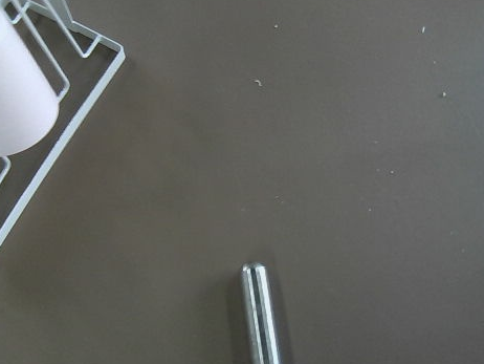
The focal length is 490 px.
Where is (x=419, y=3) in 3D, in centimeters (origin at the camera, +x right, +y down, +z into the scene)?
(17.8, -17.8, 50.4)

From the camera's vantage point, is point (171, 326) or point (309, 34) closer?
point (171, 326)

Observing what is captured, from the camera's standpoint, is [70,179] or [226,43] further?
[226,43]

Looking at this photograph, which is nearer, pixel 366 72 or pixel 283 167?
pixel 283 167

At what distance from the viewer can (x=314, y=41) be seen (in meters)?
0.481

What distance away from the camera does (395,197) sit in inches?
17.31

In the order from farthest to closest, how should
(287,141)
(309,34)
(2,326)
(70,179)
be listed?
(309,34), (287,141), (70,179), (2,326)

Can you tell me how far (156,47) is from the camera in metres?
0.466

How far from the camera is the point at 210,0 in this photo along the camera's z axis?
48.6cm

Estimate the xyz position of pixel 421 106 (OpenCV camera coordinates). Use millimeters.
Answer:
(169, -71, 469)

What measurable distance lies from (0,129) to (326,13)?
32.6 cm

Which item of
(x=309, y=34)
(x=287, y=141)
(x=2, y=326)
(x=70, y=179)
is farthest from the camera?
(x=309, y=34)

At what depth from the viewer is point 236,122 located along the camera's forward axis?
1.474 ft

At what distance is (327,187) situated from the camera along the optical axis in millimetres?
437

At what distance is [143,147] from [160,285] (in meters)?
0.124

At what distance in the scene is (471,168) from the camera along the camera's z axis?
1.491ft

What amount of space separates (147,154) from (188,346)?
6.65 inches

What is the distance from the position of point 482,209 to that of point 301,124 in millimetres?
179

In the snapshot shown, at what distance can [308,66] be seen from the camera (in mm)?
472

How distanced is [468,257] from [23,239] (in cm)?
38.2

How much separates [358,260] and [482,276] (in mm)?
108

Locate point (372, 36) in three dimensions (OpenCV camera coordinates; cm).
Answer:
(12.7, -14.2, 48.8)

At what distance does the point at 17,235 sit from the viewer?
40.2 cm
